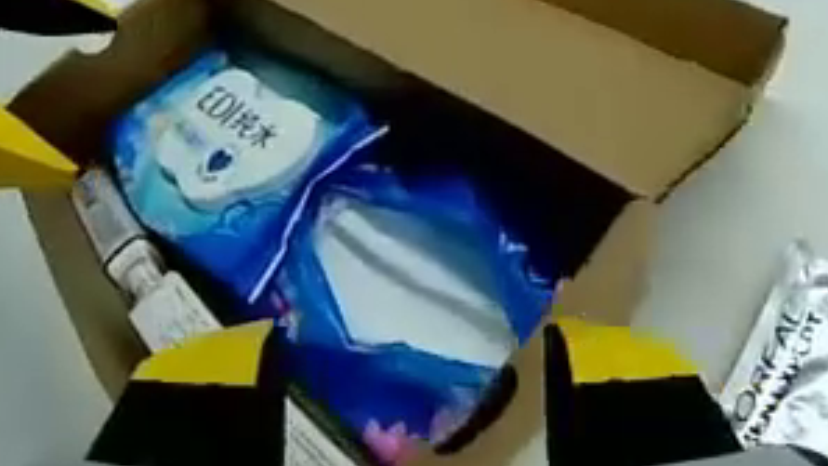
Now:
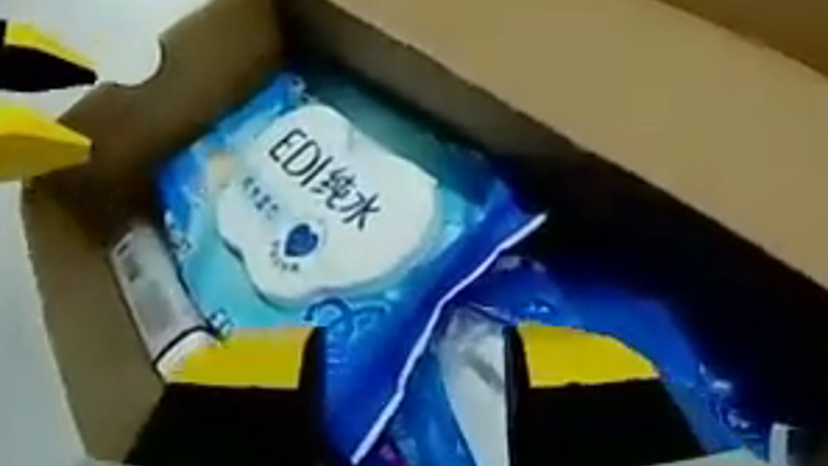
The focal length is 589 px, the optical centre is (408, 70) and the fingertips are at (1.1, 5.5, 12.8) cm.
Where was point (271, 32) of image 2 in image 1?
[201, 14]
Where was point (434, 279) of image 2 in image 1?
[309, 173]
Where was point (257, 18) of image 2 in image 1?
[190, 3]
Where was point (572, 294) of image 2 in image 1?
[407, 182]
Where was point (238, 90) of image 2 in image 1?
[172, 62]
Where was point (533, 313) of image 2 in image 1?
[389, 203]
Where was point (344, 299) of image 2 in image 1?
[250, 199]
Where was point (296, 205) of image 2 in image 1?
[216, 138]
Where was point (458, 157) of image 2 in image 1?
[333, 96]
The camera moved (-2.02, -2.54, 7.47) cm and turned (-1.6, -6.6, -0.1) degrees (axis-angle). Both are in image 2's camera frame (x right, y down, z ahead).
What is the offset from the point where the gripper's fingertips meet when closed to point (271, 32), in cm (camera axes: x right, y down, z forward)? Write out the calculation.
Same point in image 1: (201, 14)
Lens distortion: small
With the camera's turn undone = (201, 14) rotated by (1.6, 6.6, 0.1) degrees = (274, -1)
Parallax in y = -1 − 32 = -33 px
Pixels from centre = -1 − 70 = -71 px
Depth = (focal length × move down − pixels from centre × move ahead) / parallax = (589 × (-2.54) − (-71) × 7.47) / (-33) = (-1496.06 − (-530.37)) / (-33) = -965.69 / (-33) = 29.3 cm
Right of the camera ≈ -7.0 cm
Down from the camera ≈ -2.0 cm
From the fingertips = (right, down, depth) − fingertips = (-7.0, -2.0, 29.3) − (1.1, 5.5, 12.8) = (-8.1, -7.5, 16.5) cm
Would closing now pinch that exact spot? no
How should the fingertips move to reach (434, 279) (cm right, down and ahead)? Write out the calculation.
Same point in image 1: (309, 173)
Lens distortion: small
With the camera's turn undone = (309, 173) rotated by (1.6, 6.6, 0.1) degrees = (378, 155)
Parallax in y = 155 − 279 = -124 px
Pixels from centre = 155 − 70 = 85 px
Depth = (focal length × move down − pixels from centre × move ahead) / parallax = (589 × (-2.54) − 85 × 7.47) / (-124) = (-1496.06 − 634.95) / (-124) = -2131.01 / (-124) = 17.2 cm
Right of the camera ≈ 0.8 cm
Down from the camera ≈ 6.4 cm
From the fingertips = (right, down, depth) − fingertips = (0.8, 6.4, 17.2) − (1.1, 5.5, 12.8) = (-0.3, 0.9, 4.4) cm
Would closing now pinch that exact spot? no
